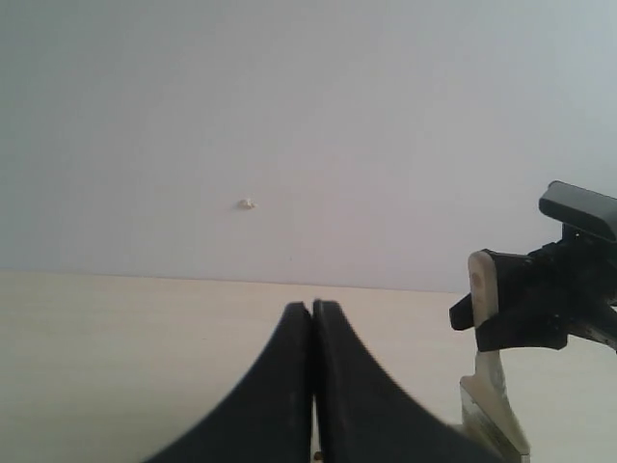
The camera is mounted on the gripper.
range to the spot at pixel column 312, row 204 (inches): 28.0
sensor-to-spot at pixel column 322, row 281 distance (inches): 30.1
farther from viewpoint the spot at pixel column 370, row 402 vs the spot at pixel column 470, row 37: spot at pixel column 470, row 37
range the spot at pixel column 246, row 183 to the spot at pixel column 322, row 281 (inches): 8.2
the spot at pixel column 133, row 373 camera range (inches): 19.1
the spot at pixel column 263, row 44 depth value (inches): 24.2
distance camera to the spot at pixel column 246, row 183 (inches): 26.7
